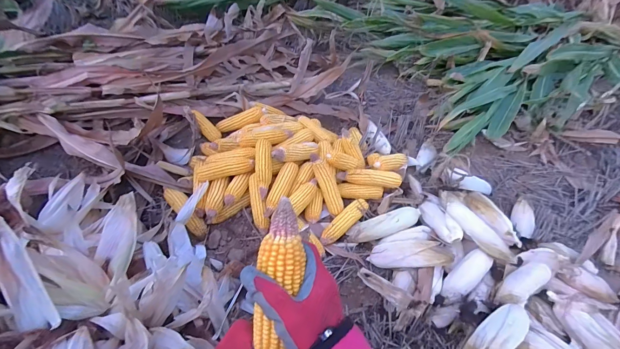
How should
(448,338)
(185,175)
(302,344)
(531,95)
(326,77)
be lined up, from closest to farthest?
(302,344) → (448,338) → (185,175) → (326,77) → (531,95)

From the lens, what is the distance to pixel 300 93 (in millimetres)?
1248

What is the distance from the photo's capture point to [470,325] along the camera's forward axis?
2.263 ft

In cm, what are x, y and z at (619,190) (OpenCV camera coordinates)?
(124.4, 6.3, 116.7)

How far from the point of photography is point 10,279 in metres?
0.558

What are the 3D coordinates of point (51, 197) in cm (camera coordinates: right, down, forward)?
(-72.0, 6.3, 80.9)

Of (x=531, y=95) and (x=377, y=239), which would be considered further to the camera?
(x=531, y=95)

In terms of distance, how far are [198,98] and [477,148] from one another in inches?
50.56

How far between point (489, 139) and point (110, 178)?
5.136ft

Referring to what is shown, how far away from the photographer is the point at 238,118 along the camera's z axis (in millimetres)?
1181

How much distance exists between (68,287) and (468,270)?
0.962 m

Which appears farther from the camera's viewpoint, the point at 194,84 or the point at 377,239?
the point at 194,84

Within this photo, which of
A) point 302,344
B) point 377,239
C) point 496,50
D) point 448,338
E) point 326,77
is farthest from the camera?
point 496,50

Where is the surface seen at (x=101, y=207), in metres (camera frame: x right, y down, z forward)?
(-0.648, 0.102, 0.901)

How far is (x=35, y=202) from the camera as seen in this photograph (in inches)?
36.26

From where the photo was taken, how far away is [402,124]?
1.270 meters

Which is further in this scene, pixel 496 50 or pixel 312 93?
pixel 496 50

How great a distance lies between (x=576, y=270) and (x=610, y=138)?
87.7 cm

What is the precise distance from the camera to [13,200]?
0.633 m

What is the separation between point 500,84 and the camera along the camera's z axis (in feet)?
5.240

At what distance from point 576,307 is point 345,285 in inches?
22.98

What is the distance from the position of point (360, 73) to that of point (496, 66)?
0.959m

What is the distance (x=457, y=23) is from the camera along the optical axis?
6.112ft
